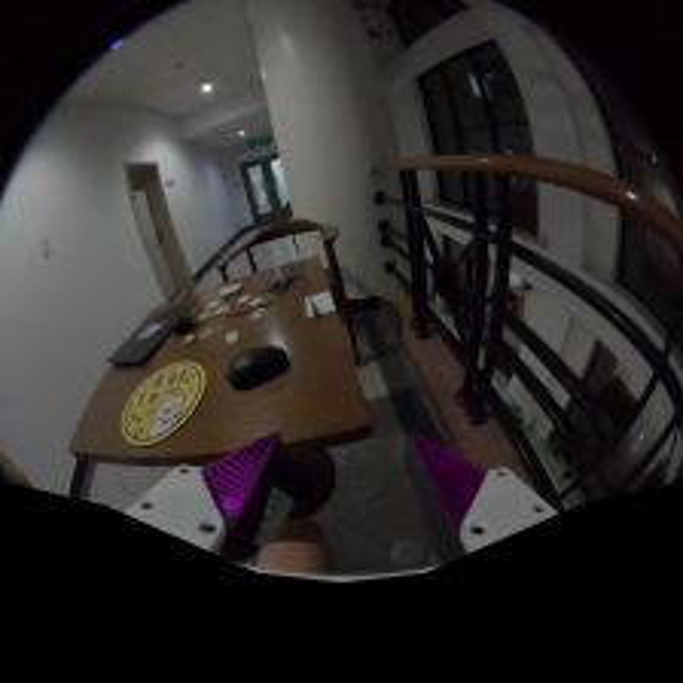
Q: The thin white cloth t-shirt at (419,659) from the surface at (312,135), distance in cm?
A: Not visible
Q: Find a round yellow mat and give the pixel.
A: (166,397)
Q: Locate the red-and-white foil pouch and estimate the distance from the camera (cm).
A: Not in the image
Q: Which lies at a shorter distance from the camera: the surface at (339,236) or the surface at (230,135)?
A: surface at (339,236)
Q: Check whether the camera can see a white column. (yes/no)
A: Yes
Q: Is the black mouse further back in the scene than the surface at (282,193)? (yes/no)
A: No
